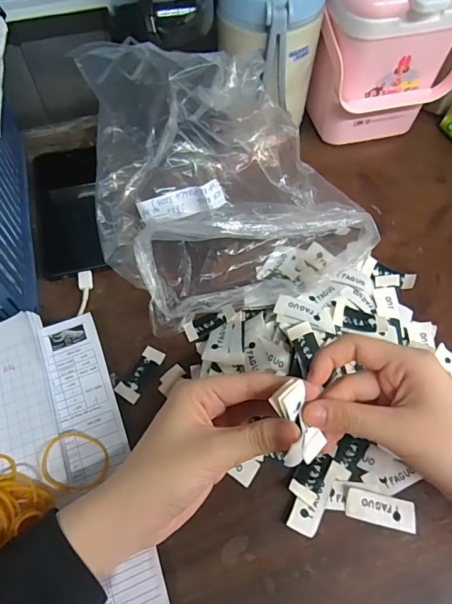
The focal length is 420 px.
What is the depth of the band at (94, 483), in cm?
28.7
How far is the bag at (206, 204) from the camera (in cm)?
34.8
